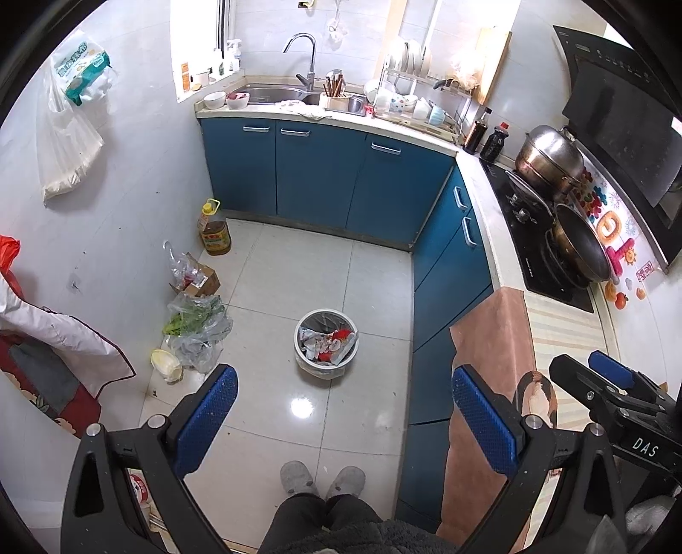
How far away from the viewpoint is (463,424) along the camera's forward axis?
558 millimetres

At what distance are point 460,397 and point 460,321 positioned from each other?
69.8cm

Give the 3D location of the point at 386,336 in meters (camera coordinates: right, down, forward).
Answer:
(0.226, 0.241, 1.311)

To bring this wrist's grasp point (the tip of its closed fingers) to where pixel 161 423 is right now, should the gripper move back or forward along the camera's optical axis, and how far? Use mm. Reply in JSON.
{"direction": "back", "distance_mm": 67}

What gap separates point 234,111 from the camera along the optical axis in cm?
91.1

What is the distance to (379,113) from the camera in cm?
97.9

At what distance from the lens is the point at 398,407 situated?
3.706 feet

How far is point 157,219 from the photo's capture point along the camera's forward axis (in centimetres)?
89.6

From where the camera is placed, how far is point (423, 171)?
1.089m

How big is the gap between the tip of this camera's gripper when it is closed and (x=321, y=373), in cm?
89.7

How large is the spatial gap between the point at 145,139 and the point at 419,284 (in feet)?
4.642

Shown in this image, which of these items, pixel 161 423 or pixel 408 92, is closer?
pixel 161 423

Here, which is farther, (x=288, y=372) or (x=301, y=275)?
(x=301, y=275)

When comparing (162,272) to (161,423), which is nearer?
(161,423)

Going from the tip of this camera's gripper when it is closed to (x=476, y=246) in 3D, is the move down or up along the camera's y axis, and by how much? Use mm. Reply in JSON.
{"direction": "up", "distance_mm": 175}

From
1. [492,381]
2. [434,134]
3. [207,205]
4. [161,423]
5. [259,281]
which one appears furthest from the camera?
[259,281]

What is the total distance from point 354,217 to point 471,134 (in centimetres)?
77.5

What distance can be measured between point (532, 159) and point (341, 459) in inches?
58.60

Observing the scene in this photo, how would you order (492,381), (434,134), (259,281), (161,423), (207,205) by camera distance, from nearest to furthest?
(161,423) < (492,381) < (434,134) < (207,205) < (259,281)

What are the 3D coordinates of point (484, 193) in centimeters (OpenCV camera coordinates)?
(51.4, -35.0, 80.0)

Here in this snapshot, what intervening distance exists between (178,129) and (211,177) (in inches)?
17.34

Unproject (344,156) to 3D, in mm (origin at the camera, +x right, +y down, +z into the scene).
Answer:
(10, -614, 1093)

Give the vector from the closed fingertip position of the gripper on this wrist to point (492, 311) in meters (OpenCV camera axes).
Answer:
(0.387, 0.022, 0.463)

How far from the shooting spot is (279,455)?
0.938 m

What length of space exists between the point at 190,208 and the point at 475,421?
4.753ft

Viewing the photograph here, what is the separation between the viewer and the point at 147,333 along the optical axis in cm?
94.3

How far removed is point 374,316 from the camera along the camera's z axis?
1362 mm
